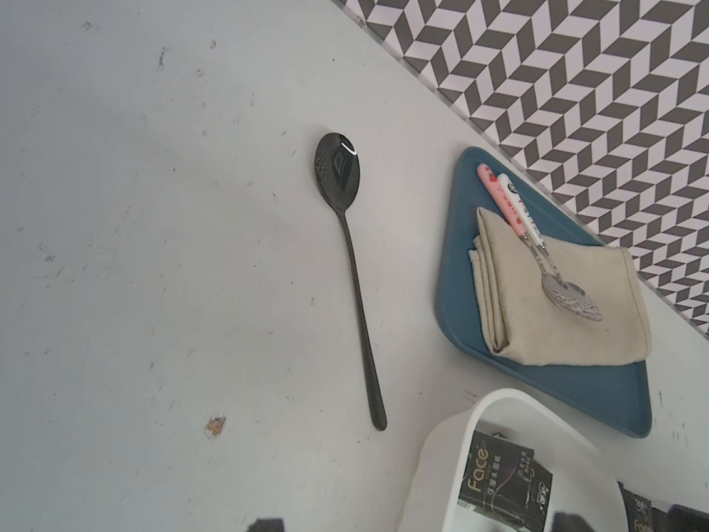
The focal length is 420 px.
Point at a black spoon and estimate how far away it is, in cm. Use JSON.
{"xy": [335, 161], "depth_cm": 33.4}
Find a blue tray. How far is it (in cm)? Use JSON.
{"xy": [602, 391], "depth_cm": 46.0}
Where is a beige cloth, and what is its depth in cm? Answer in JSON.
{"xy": [535, 333], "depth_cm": 39.6}
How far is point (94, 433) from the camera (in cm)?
20.6
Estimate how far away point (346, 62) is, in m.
0.405
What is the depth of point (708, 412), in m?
0.608
